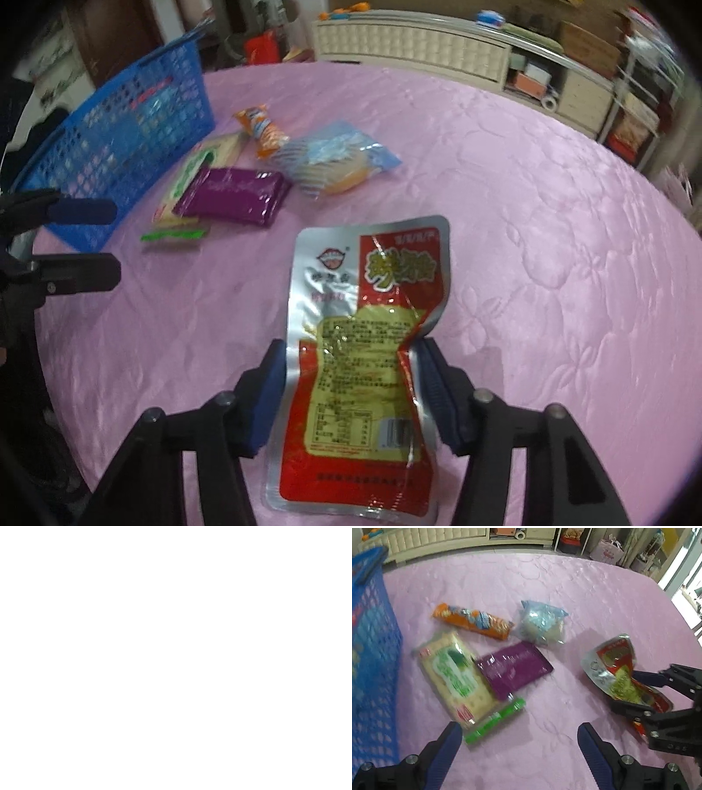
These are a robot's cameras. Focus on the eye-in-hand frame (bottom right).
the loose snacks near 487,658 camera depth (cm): 18.7
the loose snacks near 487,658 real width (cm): 5.0
